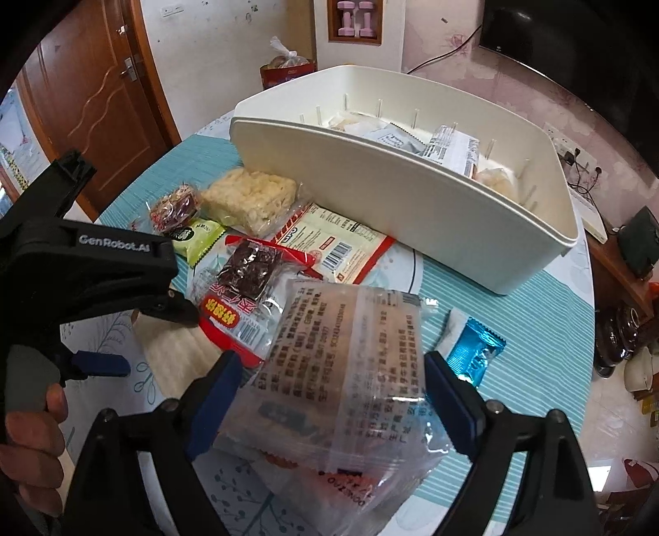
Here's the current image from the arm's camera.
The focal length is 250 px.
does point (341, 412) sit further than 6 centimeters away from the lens Yes.
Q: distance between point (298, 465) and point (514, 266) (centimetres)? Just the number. 17.5
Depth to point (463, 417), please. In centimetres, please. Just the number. 6.6
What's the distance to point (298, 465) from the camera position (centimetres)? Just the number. 9.1
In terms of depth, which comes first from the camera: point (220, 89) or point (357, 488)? point (357, 488)
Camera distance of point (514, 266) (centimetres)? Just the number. 13.9
